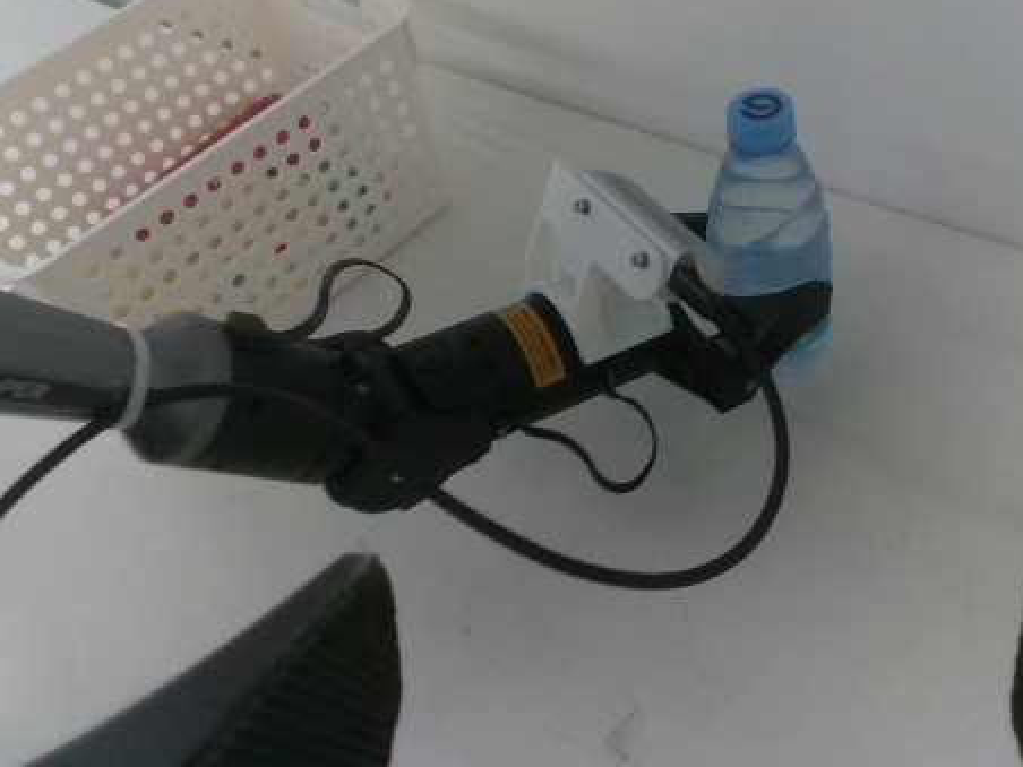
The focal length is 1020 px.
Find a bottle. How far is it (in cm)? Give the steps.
Location: (766, 204)
Opposite edges: (738, 95), (781, 287)
Size in pixels = √((781 − 738)² + (287 − 95)²) = 197 px
Physical size ≈ 9.5 cm
Distance from the camera = focal length × physical size / size in pixels = 1020 × 9.5 / 197 = 49.2 cm
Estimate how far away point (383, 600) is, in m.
0.114
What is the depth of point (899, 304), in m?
0.605
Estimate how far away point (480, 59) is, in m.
0.783
